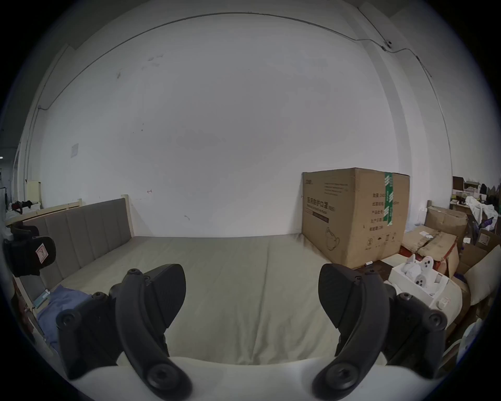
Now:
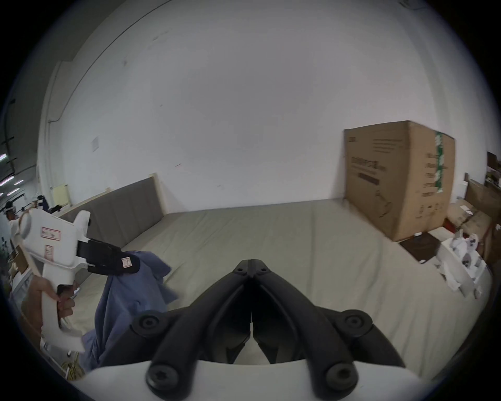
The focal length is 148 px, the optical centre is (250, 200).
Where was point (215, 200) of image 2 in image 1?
[180, 229]
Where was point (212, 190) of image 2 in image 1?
[179, 219]
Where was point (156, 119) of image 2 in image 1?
[136, 142]
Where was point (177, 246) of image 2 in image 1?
[143, 268]
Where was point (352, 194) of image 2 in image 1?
[307, 230]
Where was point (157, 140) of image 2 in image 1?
[133, 163]
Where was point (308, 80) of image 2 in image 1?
[277, 126]
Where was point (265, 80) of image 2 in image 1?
[239, 122]
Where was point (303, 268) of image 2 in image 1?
[254, 294]
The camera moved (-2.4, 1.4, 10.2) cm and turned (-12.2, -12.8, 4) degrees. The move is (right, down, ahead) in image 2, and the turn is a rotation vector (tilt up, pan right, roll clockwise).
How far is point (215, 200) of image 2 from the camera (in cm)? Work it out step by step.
Same point in image 1: (180, 229)
Lens distortion: too large to triangulate
Estimated depth ≈ 112.9 cm
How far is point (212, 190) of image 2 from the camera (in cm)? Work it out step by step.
Same point in image 1: (179, 219)
Lens distortion: too large to triangulate
Estimated depth ≈ 110.5 cm
